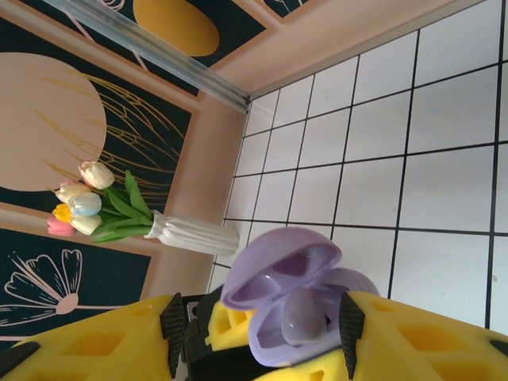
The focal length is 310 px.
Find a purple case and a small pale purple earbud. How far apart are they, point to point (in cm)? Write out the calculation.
Purple case: at (286, 259), depth: about 11.0 cm
Small pale purple earbud: at (304, 317), depth: about 9.9 cm
Gap across the image: about 1.7 cm
Depth gap = 11.0 - 9.9 = 1.1 cm
Total distance = sqrt(gap across the image^2 + depth gap^2) = sqrt(1.7^2 + 1.1^2) = 2.0 cm
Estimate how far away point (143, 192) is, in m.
0.686
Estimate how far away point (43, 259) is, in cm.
56.8
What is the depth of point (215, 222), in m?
0.731
